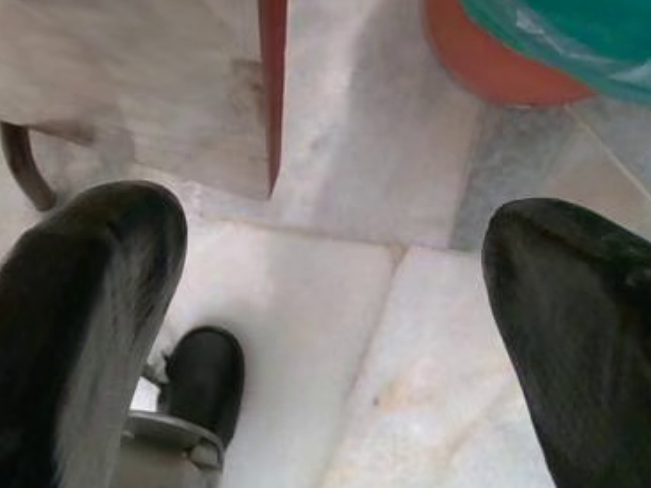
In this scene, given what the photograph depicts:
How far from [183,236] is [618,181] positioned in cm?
61.9

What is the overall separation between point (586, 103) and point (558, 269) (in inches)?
24.44

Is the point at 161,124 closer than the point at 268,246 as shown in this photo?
Yes

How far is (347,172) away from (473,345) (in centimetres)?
18.9

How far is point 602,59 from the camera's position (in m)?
0.39

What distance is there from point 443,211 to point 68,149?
1.139 feet

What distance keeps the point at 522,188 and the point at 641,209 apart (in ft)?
0.35

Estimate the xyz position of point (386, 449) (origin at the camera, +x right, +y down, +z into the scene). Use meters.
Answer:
(0.052, 0.180, 0.651)

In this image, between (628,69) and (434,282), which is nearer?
(628,69)

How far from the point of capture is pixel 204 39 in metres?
0.16

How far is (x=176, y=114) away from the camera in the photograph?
0.778ft

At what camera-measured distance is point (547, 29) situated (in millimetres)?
389

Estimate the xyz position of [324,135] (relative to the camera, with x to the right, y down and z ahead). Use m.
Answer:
(-0.002, -0.099, 0.648)

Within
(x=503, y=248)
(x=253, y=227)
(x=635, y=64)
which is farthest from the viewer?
(x=253, y=227)

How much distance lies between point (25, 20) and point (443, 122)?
0.51 m

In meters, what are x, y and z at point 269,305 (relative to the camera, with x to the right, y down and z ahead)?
(-0.051, 0.054, 0.648)

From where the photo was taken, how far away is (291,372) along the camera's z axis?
648 mm

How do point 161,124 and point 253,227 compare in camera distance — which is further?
point 253,227

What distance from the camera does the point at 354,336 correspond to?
2.131ft

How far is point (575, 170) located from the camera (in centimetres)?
65.5

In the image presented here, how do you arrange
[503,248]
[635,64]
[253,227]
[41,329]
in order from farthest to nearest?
[253,227] > [635,64] > [503,248] > [41,329]

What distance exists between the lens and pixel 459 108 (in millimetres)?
651

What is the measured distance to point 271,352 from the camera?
2.126ft
